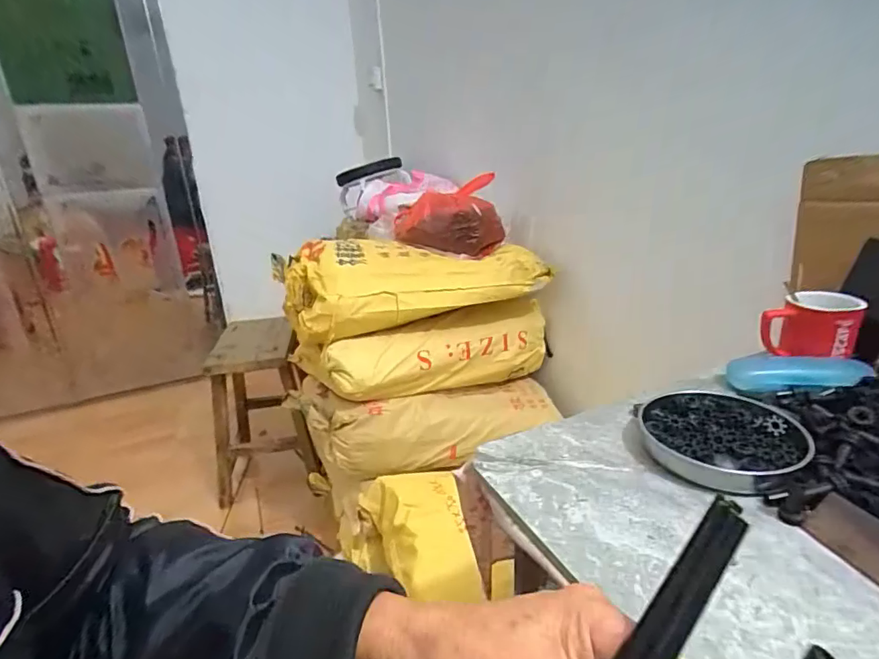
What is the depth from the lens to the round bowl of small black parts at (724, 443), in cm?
46.2
